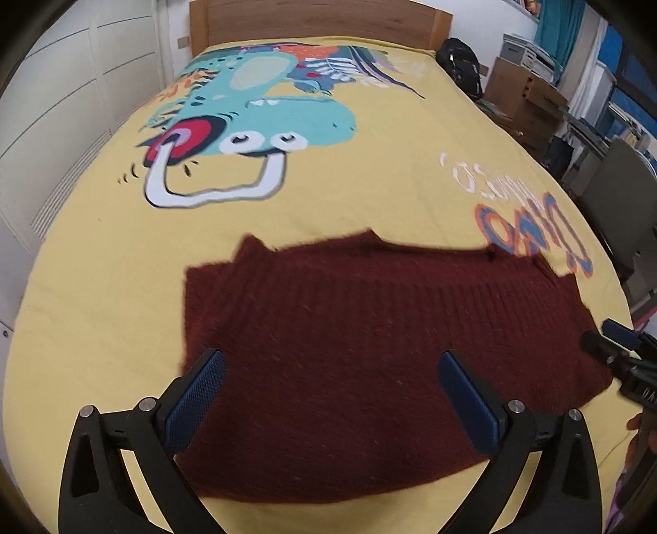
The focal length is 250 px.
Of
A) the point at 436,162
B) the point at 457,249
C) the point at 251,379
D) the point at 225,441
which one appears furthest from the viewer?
the point at 436,162

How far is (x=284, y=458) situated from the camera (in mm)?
142

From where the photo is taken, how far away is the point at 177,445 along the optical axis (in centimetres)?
5.6

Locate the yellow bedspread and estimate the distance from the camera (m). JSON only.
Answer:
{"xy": [393, 173], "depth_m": 0.369}

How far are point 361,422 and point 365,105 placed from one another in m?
0.675

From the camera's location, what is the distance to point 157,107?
1.807 ft

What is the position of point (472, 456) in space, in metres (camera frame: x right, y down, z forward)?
(0.117, 0.149, 0.145)

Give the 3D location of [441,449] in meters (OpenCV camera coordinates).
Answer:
(0.086, 0.134, 0.149)

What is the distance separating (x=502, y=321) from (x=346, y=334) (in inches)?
7.11

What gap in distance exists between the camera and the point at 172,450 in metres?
0.052

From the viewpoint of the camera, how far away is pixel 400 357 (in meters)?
0.205

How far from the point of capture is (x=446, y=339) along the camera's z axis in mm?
219

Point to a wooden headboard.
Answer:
(320,18)

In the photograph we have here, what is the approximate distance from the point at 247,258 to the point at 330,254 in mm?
83

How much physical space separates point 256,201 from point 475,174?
1.341 ft

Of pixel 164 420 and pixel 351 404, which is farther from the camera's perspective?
pixel 351 404

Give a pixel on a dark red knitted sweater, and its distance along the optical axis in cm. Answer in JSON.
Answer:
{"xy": [349, 304], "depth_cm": 23.0}

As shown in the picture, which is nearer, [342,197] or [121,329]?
[121,329]

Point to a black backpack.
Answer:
[459, 61]

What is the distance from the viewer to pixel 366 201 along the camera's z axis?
0.324 m

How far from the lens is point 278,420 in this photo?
16.1cm
